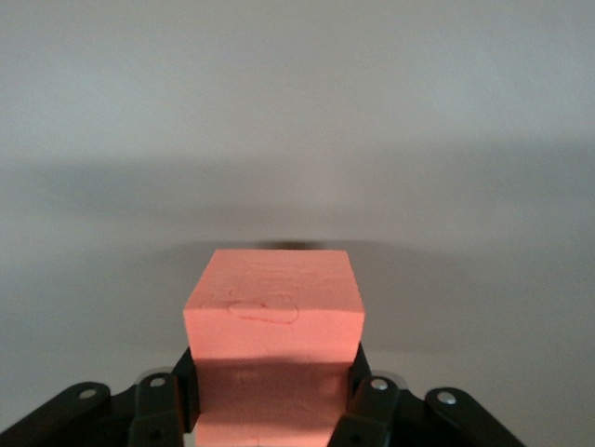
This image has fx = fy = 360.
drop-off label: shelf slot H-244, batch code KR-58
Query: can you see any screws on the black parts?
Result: yes, a few silver ones
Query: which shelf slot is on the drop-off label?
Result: the label says shelf slot H-244.
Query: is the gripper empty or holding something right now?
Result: holding something
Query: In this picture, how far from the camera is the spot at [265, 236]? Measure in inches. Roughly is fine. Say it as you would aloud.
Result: eight inches
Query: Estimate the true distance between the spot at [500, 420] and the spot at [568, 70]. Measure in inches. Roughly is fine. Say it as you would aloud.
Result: eight inches
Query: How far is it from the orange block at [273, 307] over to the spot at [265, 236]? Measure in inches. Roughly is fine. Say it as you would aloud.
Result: three inches
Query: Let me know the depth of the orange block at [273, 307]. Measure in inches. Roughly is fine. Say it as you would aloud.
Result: five inches
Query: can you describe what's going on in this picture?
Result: a salmon-colored block sits between two black gripper fingers at the bottom of the view. behind it is a plain grey surface with some soft shadows, and nothing else stands out.
